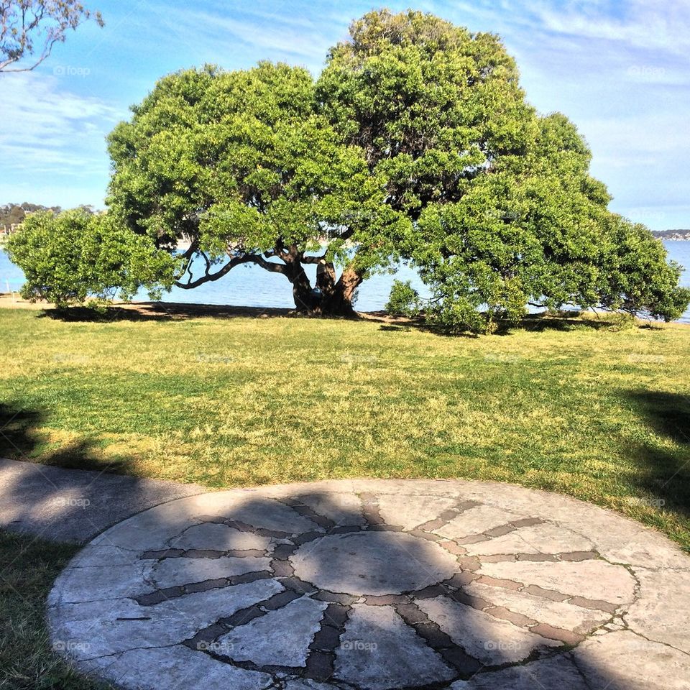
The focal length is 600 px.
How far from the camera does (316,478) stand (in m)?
6.58

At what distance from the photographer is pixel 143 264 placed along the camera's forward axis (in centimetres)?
2148

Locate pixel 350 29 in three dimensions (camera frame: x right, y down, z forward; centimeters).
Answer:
(27, -1609, 3077)

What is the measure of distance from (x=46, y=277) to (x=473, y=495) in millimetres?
19741

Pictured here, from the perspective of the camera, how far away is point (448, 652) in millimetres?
3469

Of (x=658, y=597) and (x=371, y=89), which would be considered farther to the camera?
(x=371, y=89)

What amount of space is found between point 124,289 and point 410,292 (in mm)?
10506

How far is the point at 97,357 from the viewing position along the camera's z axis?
47.6 feet

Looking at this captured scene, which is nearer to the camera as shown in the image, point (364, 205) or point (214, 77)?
point (364, 205)

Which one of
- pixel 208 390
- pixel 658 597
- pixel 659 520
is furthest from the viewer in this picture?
pixel 208 390

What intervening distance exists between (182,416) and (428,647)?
21.0ft

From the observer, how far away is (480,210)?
62.7ft

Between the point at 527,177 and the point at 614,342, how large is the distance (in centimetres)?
807

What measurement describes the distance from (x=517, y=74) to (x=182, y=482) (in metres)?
29.1

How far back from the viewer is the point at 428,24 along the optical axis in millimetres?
28594

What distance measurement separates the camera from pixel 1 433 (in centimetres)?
825

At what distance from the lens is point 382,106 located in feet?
71.9

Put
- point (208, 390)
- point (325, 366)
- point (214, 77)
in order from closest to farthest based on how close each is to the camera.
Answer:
point (208, 390), point (325, 366), point (214, 77)

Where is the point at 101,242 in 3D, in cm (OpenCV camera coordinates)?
(-894, -376, 2219)

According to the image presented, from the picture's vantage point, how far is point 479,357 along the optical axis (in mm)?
15023

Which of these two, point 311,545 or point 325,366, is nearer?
point 311,545

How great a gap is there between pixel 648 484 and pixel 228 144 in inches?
749

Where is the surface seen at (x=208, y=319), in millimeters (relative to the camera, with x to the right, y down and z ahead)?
(-5540, -1038, 24562)
